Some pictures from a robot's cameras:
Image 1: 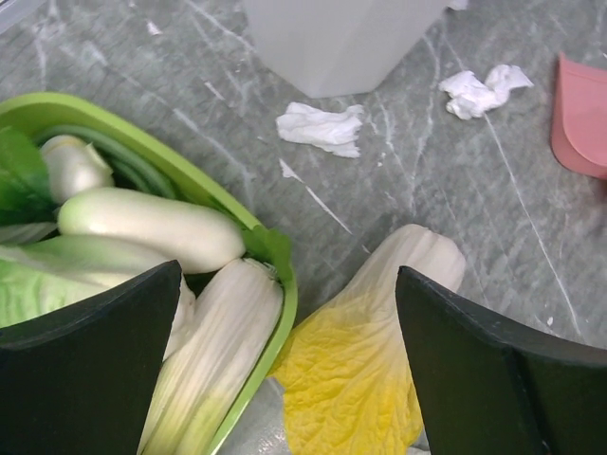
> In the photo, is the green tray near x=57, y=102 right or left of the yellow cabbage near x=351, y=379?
left
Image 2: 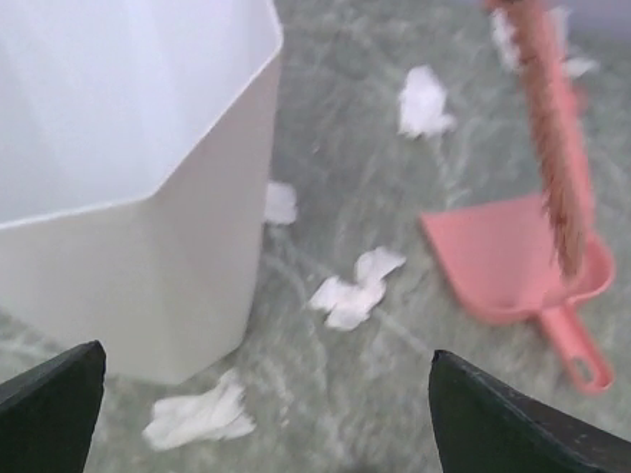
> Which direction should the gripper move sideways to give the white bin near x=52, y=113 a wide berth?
right
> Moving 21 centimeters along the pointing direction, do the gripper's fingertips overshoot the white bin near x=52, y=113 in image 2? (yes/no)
no
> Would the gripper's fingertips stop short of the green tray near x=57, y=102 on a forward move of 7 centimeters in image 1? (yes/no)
yes
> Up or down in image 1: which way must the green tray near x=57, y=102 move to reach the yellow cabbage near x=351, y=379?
down
